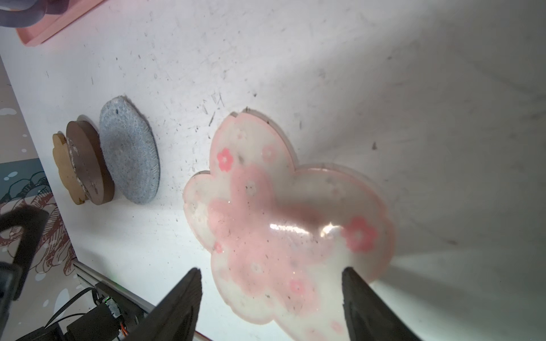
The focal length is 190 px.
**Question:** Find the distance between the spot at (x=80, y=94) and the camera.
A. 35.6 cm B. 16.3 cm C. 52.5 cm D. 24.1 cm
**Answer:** D

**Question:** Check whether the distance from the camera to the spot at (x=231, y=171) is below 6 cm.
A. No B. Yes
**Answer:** A

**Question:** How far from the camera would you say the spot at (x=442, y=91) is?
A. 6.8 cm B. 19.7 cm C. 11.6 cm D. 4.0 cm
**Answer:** A

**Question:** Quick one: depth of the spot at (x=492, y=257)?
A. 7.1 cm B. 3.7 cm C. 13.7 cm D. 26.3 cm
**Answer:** A

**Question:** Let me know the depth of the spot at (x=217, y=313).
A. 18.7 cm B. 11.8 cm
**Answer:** A

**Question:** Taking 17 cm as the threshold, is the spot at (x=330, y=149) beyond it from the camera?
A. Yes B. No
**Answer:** B

